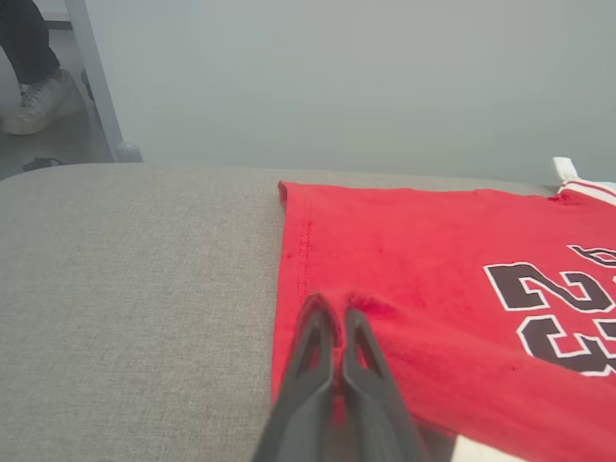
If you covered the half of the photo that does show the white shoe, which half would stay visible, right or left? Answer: Right
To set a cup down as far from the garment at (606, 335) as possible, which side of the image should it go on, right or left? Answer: Left
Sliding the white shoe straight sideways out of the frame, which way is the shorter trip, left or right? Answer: Left
